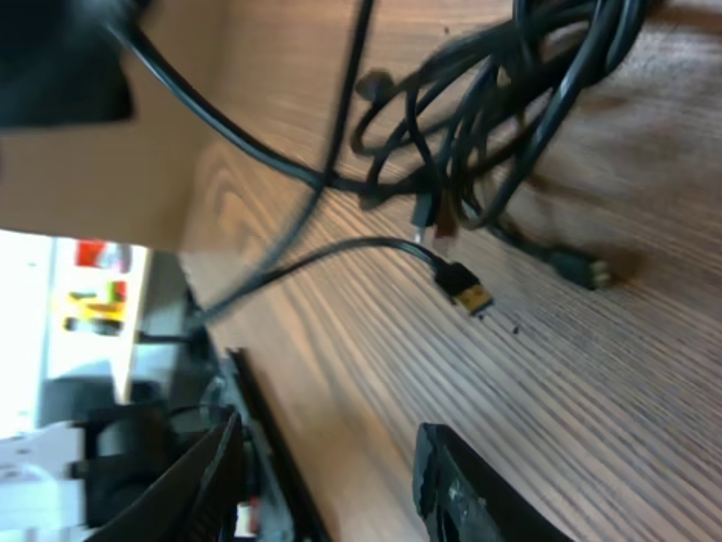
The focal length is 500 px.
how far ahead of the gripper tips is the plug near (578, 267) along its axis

about 114mm

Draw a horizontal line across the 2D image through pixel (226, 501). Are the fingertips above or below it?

above

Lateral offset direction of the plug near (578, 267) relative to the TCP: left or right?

right

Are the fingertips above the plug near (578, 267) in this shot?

no

